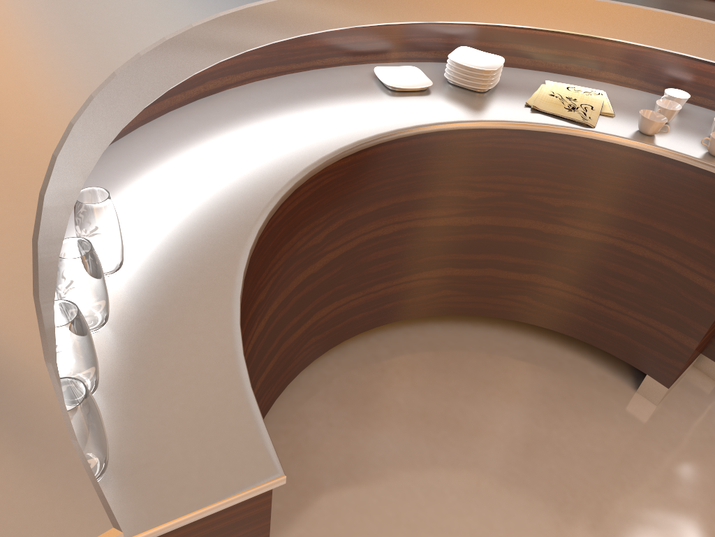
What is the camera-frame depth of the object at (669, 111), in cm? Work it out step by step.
Opposite edges: (657, 99), (676, 114)
Actual size parallel to the image plane ≈ 7.0 cm
Apparent size = √((676 - 657)² + (114 - 99)²) = 24 px
Focal length ≈ 620 px
Depth = focal length × actual size / apparent size = 620 × 7.0 / 24 = 180.8 cm
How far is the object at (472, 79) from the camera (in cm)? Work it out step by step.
Opposite edges: (444, 76), (499, 79)
Actual size parallel to the image plane ≈ 16.3 cm
Apparent size = √((499 - 444)² + (79 - 76)²) = 55 px
Depth = focal length × actual size / apparent size = 620 × 16.3 / 55 = 183.7 cm
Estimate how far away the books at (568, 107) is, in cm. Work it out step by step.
Opposite edges: (525, 104), (588, 124)
Actual size parallel to the image plane ≈ 19.3 cm
Apparent size = √((588 - 525)² + (124 - 104)²) = 66 px
Depth = focal length × actual size / apparent size = 620 × 19.3 / 66 = 181.3 cm
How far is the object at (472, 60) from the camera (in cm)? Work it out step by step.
Opposite edges: (451, 52), (501, 67)
Actual size parallel to the image plane ≈ 15.5 cm
Apparent size = √((501 - 451)² + (67 - 52)²) = 52 px
Depth = focal length × actual size / apparent size = 620 × 15.5 / 52 = 184.8 cm
